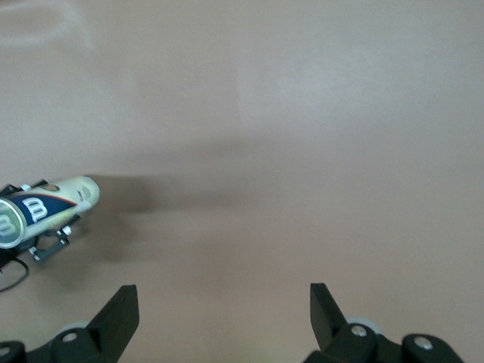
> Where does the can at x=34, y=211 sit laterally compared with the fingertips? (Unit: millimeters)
left by 314
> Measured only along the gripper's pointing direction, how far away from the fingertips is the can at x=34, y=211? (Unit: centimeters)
29.2
